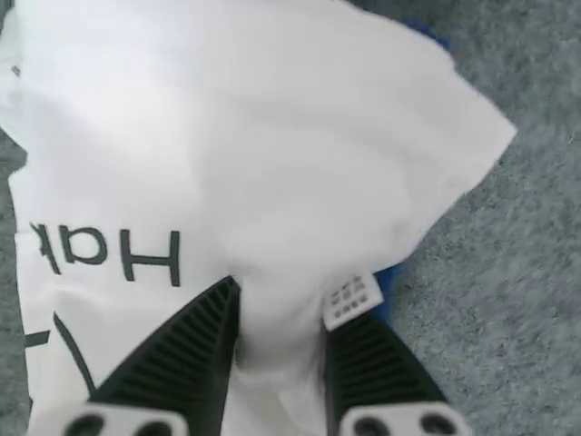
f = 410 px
<question>Which is the more distant of the surface at [495, 412] and the surface at [361, 349]?</question>
<answer>That's the surface at [495, 412].</answer>
<question>Which is further off, the surface at [487, 70] or the surface at [381, 374]?</question>
<answer>I'd go with the surface at [487, 70].</answer>
<question>From where the camera stands, is the surface at [425, 275] or the surface at [347, 381] closer?</question>
<answer>The surface at [347, 381] is closest.</answer>
<question>More than 0.3 metres between the camera and the surface at [529, 108]?</question>
<answer>no</answer>
<question>Report the point-to-point distance between the surface at [381, 374] and the surface at [487, 70]. (Unit: metres) Roughly is fine.</question>
<answer>Best guess: 0.12 metres.</answer>
